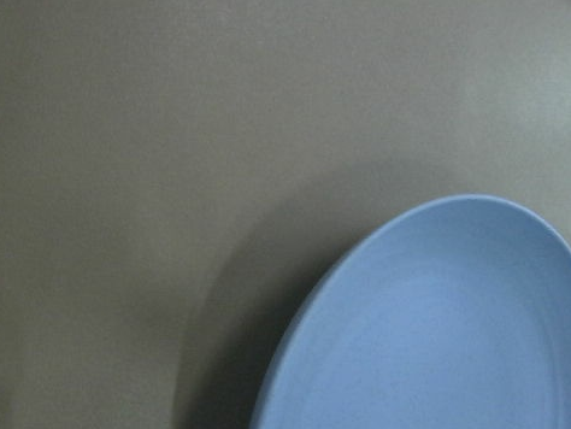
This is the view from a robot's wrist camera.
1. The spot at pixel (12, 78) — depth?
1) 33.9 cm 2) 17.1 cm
2)
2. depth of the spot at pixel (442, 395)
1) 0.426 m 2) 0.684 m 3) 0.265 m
3)
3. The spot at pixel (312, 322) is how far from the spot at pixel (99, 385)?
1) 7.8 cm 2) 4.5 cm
1)
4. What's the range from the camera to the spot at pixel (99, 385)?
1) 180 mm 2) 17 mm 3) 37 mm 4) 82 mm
1)
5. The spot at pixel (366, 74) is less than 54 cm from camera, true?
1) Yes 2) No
1)
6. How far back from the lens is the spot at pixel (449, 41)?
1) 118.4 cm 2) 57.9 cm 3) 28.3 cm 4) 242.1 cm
3)
